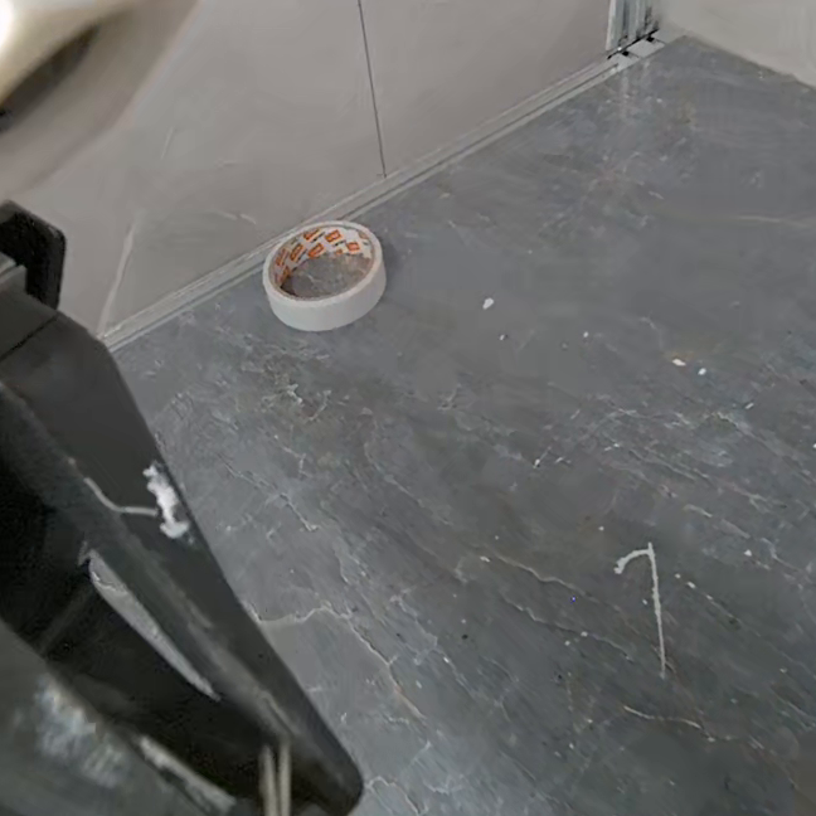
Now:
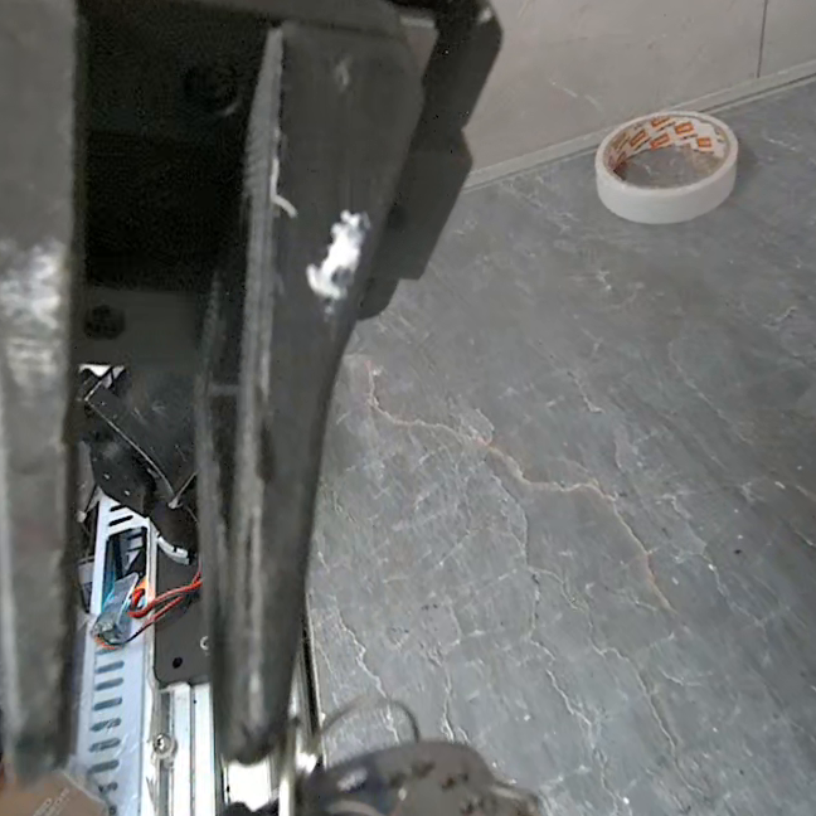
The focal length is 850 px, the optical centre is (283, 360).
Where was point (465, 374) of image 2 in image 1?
hidden
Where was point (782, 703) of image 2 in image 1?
[535, 780]
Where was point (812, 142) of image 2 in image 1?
[441, 231]
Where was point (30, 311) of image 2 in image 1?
moved
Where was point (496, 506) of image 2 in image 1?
hidden
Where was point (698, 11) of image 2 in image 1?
[322, 127]
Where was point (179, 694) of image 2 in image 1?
out of view
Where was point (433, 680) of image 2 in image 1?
out of view
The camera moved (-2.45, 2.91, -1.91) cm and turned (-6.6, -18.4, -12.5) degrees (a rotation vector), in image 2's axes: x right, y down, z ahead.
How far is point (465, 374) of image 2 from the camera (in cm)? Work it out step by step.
Same point in image 1: hidden, so can't triangulate
Depth by eye: about 55.3 cm
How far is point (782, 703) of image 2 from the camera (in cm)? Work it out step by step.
Same point in image 1: (535, 780)
Lens distortion: small, but non-square pixels can throw off triangulation
Depth by eye: about 37.5 cm
